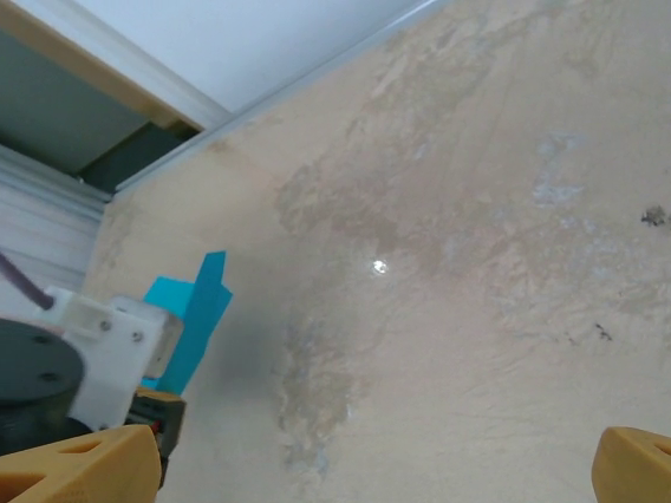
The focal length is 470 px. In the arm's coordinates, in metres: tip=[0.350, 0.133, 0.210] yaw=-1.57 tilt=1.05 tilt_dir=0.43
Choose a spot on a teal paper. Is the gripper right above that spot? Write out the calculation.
Teal paper: pixel (193, 319)
Spot straight below the gripper: (600, 481)
Gap right in the image ≈ -0.282 m
Gap up in the image ≈ 0.128 m
Image right, in the arm's axes = (cos(yaw), sin(yaw)) = (cos(-1.57), sin(-1.57)) = (0.001, -1.000)
Image up, in the arm's axes = (-sin(yaw), cos(yaw)) = (1.000, 0.001)
Move = gap right × image right + gap up × image up = -0.282 × (0.001, -1.000) + 0.128 × (1.000, 0.001) = (0.128, 0.282) m
Goal = tip + move = (0.350, 0.133) + (0.128, 0.282) = (0.478, 0.415) m
Length of the move = √(0.128² + 0.282²) = 0.310 m
Lined up (within 0.02 m)? 0.310 ≥ 0.02, so no
